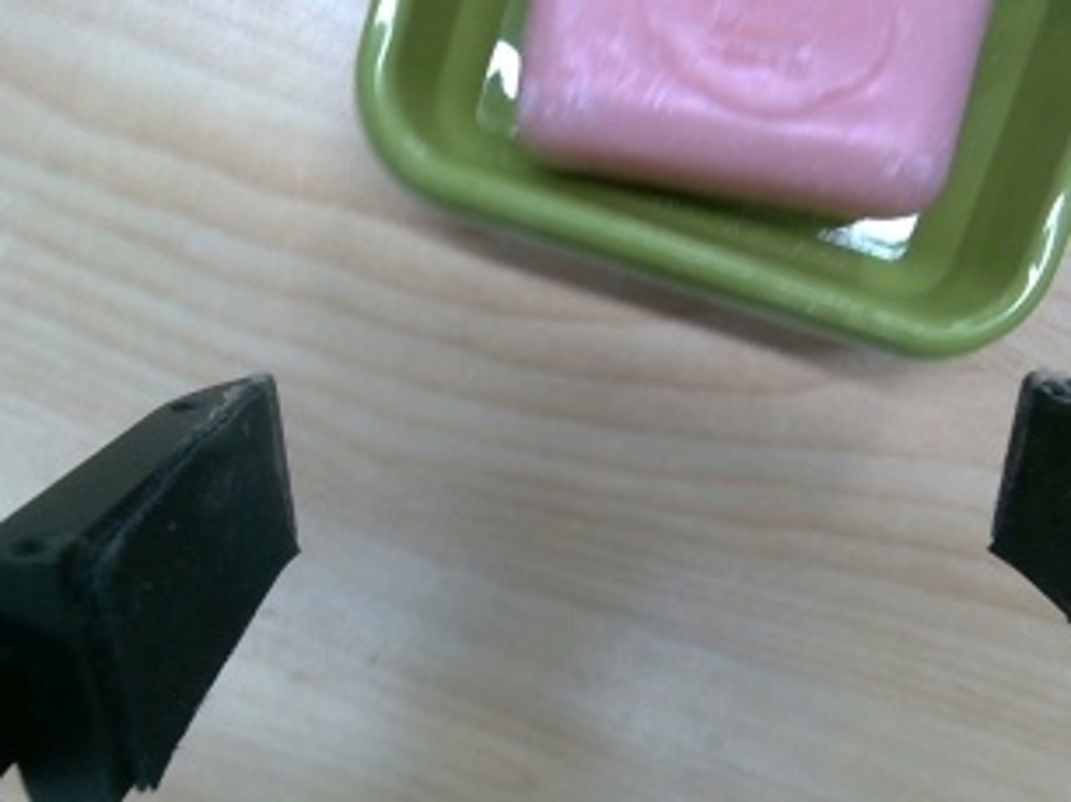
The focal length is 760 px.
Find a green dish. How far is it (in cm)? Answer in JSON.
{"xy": [701, 267], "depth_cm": 13.4}
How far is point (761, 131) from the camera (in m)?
0.125
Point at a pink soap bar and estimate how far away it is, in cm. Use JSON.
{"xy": [754, 68], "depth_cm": 12.3}
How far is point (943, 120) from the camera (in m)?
0.126
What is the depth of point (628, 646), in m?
0.180
